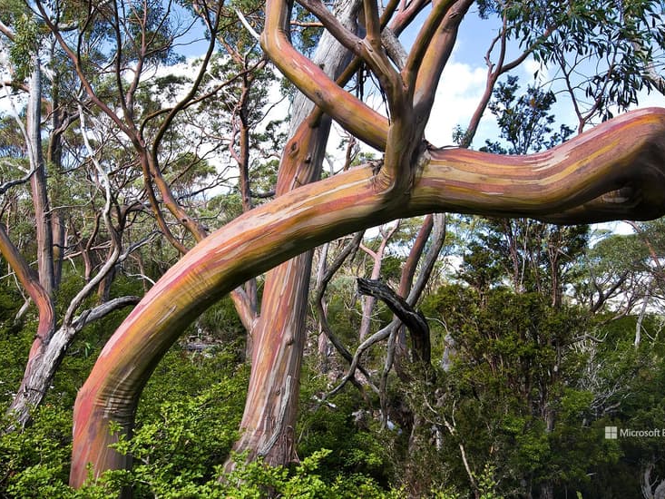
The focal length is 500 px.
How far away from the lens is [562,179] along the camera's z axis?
1603mm

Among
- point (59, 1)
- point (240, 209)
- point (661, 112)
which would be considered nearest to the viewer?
point (661, 112)

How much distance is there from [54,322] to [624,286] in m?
10.5

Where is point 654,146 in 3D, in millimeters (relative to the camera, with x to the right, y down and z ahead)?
(964, -308, 1513)

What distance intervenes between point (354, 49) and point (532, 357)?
11.3ft

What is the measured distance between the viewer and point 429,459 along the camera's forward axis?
344 centimetres

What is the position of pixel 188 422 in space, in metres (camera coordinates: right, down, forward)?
(-0.79, 0.95, 2.72)

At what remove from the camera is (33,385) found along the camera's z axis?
359cm

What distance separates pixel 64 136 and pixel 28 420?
402 inches

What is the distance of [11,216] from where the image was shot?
12.8 m

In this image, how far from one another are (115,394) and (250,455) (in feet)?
3.68

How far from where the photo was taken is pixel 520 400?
4.23 metres

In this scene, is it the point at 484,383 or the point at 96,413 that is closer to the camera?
the point at 96,413

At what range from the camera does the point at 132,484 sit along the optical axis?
246cm

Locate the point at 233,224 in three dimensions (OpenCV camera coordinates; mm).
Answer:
(-409, -103, 2052)

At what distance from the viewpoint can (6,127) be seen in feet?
38.4

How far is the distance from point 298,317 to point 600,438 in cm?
368

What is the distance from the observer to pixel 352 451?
13.7 ft

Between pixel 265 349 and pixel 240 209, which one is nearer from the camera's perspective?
pixel 265 349

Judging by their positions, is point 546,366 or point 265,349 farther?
point 546,366

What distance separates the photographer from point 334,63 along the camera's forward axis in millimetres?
3399

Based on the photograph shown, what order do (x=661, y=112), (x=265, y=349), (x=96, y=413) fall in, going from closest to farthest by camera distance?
(x=661, y=112) < (x=96, y=413) < (x=265, y=349)

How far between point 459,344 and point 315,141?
7.94 ft
